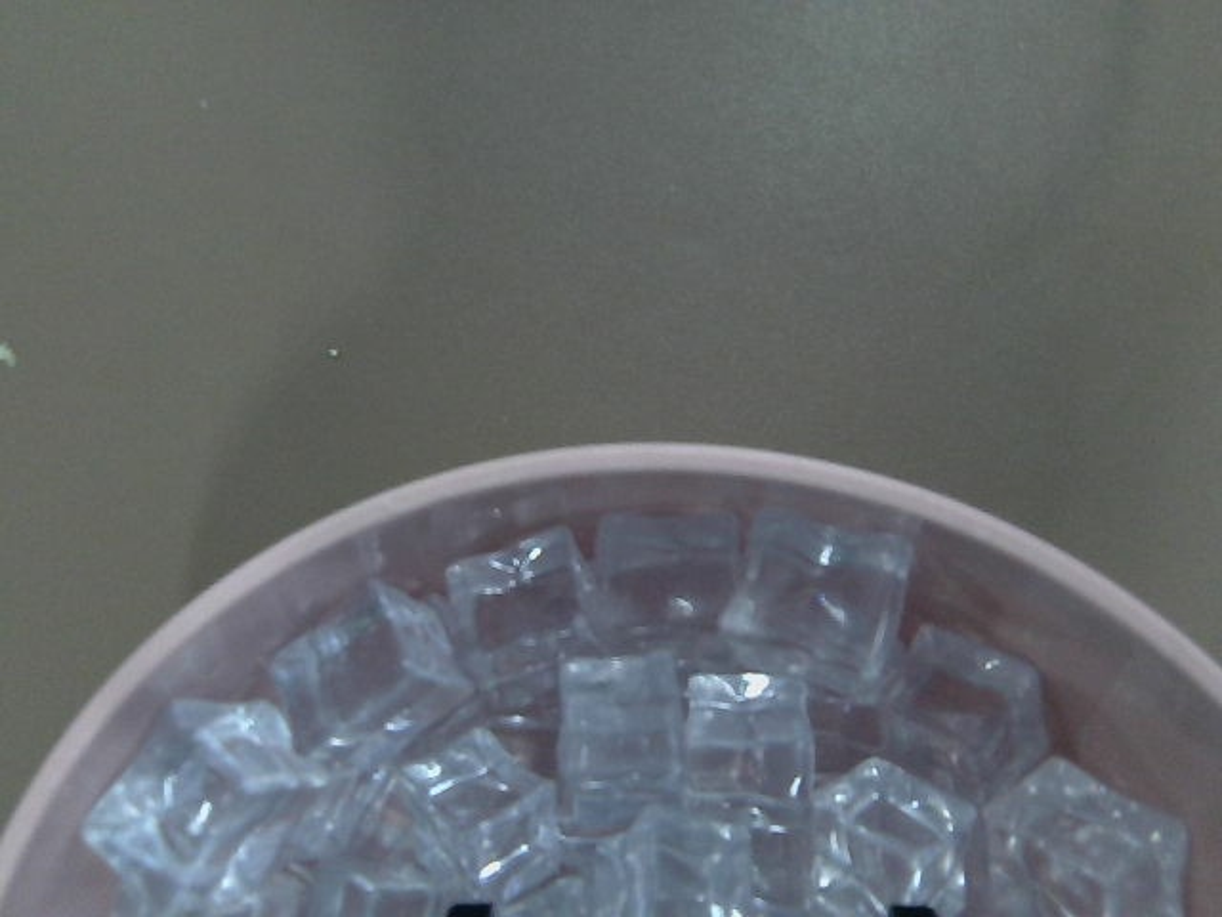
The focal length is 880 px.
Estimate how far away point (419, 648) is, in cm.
14.4
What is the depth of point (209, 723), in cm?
12.9
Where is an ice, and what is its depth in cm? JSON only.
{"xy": [621, 705], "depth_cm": 15.3}
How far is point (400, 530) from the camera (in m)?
0.123
